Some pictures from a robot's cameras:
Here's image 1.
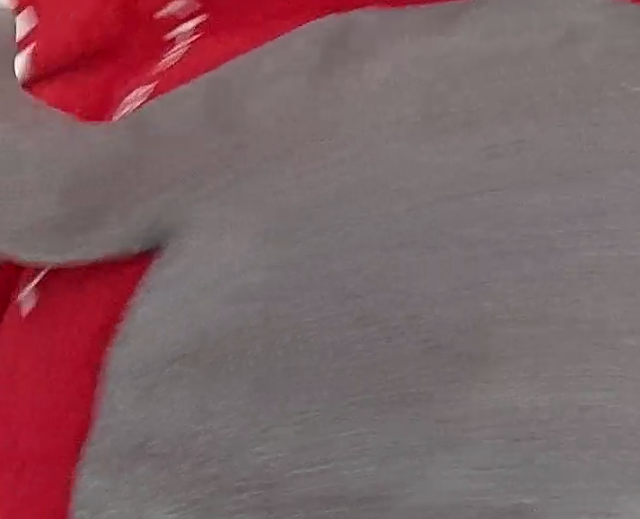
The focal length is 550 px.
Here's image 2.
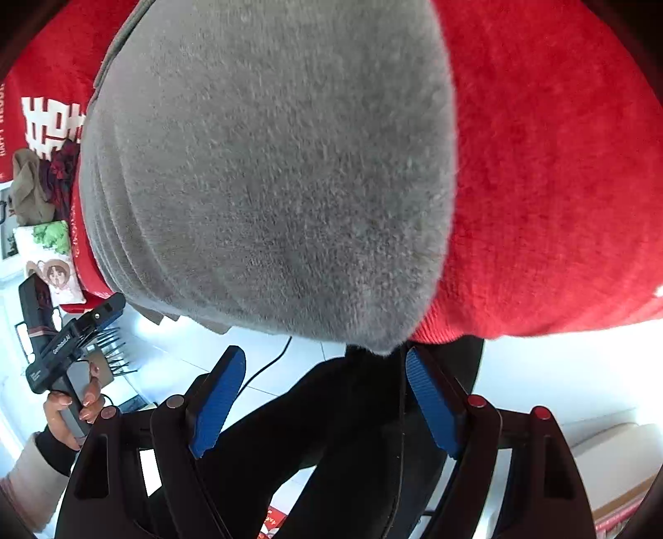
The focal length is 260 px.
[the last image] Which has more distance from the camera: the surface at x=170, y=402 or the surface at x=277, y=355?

The surface at x=277, y=355

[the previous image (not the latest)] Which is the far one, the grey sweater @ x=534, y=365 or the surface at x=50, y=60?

The surface at x=50, y=60

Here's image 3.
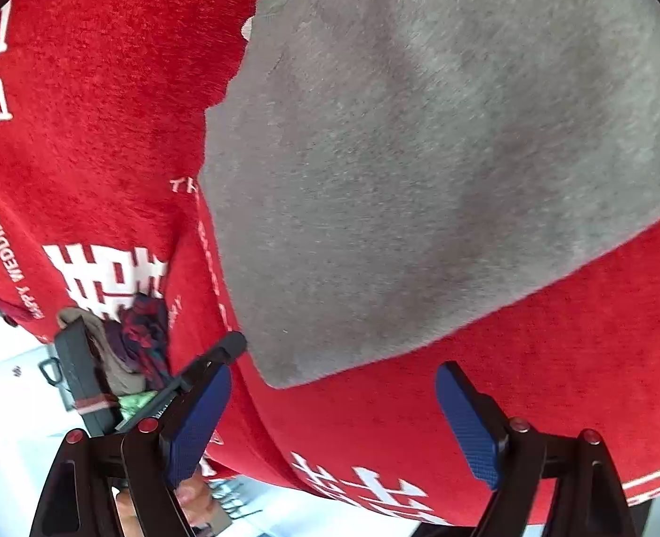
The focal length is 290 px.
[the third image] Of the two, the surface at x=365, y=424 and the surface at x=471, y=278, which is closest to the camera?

The surface at x=471, y=278

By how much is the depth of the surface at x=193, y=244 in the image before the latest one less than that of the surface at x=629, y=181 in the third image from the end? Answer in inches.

3.0 inches

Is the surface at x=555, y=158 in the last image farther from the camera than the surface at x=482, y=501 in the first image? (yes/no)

No

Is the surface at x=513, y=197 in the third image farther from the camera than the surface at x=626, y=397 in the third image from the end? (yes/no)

No

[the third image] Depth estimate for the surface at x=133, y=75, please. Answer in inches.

Approximately 7.3 inches

